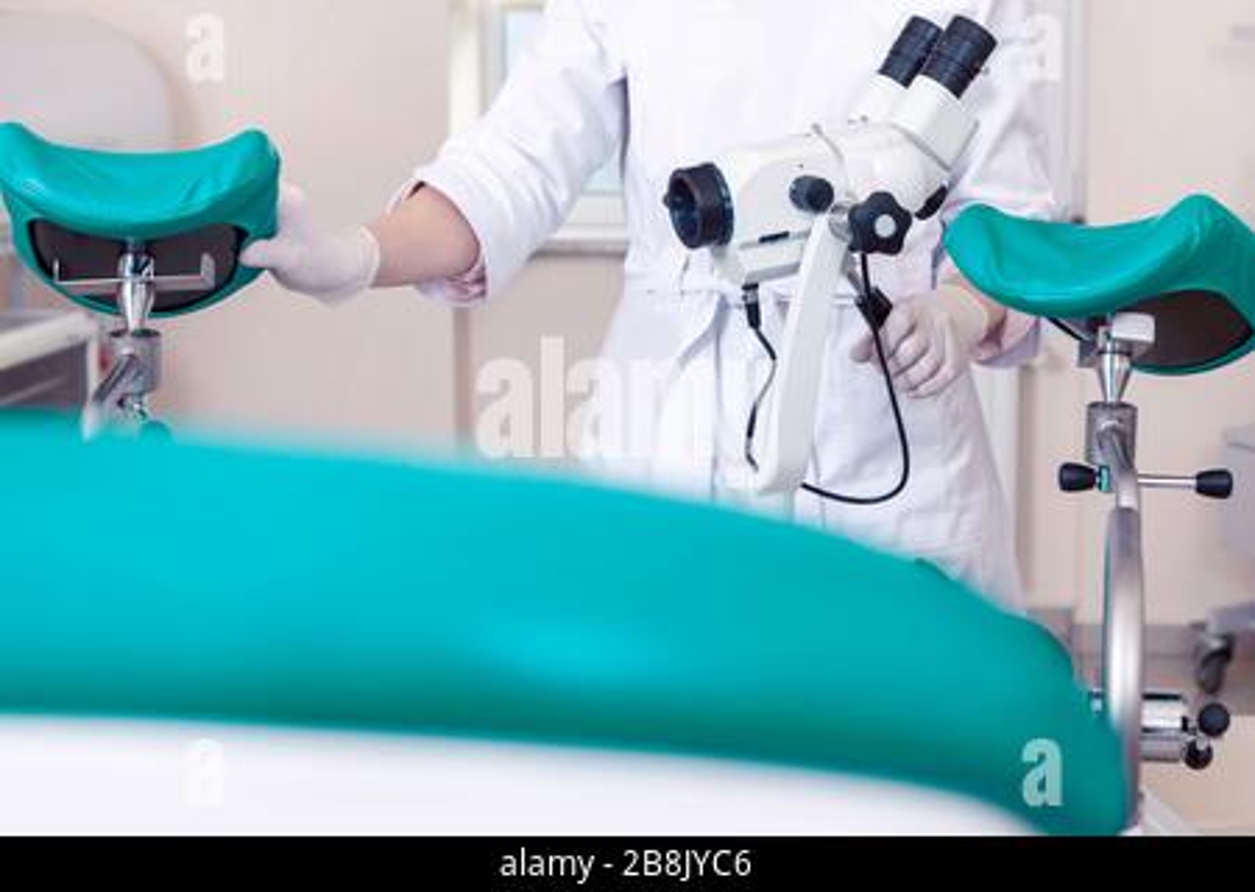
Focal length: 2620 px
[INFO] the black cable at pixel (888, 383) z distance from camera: 240.0 cm
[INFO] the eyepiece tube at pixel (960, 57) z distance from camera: 229.9 cm
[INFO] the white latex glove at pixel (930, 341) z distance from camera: 235.8 cm
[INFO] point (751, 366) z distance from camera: 261.4 cm
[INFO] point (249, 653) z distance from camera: 119.5 cm
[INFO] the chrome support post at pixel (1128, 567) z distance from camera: 209.4 cm
